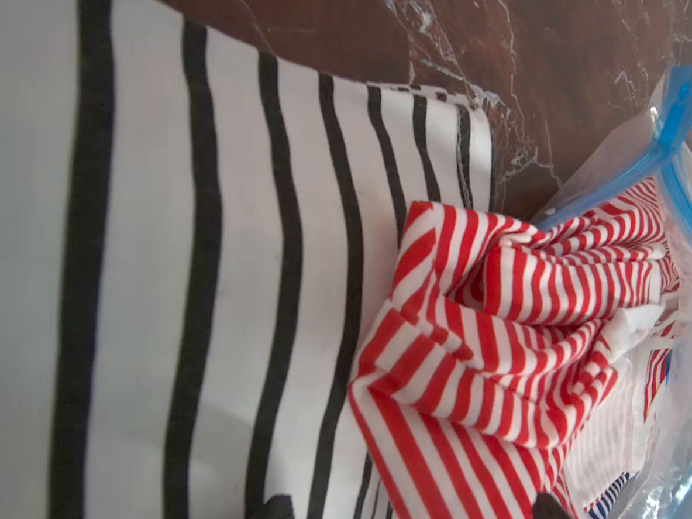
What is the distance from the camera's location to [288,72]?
116 mm

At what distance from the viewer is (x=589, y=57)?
21.1 cm

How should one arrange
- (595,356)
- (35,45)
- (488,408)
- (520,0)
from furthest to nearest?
(520,0), (595,356), (488,408), (35,45)

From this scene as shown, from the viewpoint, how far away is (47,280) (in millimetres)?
72

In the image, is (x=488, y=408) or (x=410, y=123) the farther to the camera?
(x=410, y=123)

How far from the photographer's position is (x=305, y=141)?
11.0 cm

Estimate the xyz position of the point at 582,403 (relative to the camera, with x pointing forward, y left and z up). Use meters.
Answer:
(0.120, -0.080, -0.046)

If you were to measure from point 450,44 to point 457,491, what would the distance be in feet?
0.504

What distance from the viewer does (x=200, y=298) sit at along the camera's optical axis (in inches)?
3.29

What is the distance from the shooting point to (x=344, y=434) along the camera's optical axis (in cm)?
11.0

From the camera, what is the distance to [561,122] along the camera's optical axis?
0.674 feet

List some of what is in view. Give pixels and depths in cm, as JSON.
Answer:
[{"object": "black-and-white striped cloth", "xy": [154, 245], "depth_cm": 7.9}]

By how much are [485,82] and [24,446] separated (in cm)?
18.5

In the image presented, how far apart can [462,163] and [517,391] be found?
0.259ft

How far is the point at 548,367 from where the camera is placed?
0.370ft

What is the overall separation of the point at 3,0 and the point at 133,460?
76 mm

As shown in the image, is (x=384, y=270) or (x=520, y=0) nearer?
(x=384, y=270)

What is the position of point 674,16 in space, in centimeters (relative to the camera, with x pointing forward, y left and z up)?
(25.5, -23.2, 16.1)
